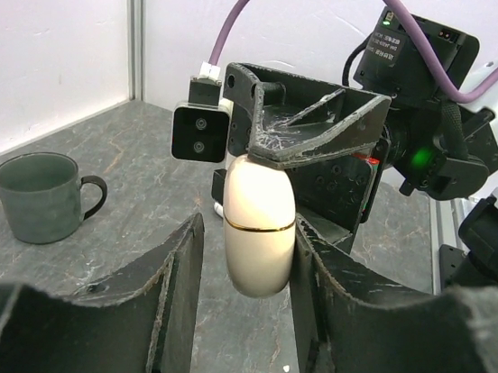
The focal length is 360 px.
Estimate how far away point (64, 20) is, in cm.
65.6
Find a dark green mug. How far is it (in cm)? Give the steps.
Location: (41, 178)
Opposite edges: (39, 152), (68, 235)
Size in pixels = √((68 - 39)² + (235 - 152)²) = 88 px
True size ≈ 11.6 cm
Distance from the camera = focal length × true size / size in pixels = 360 × 11.6 / 88 = 47.5 cm
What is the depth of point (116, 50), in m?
0.805
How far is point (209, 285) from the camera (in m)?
0.435
